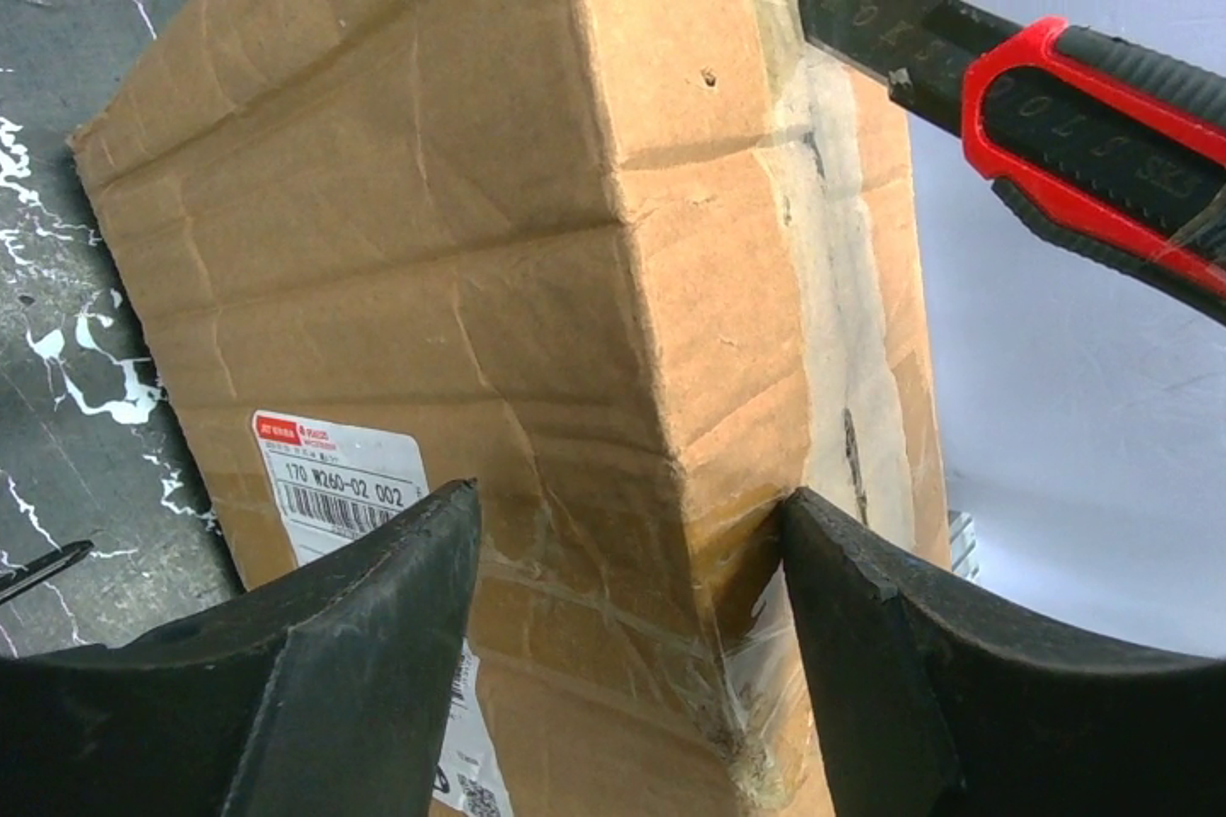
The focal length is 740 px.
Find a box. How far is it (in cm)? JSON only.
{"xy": [509, 230], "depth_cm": 12.1}
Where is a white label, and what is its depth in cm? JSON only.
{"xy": [343, 468], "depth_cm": 18.3}
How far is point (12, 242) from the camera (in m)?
0.228
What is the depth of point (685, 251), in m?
0.117
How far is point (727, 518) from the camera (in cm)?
12.7
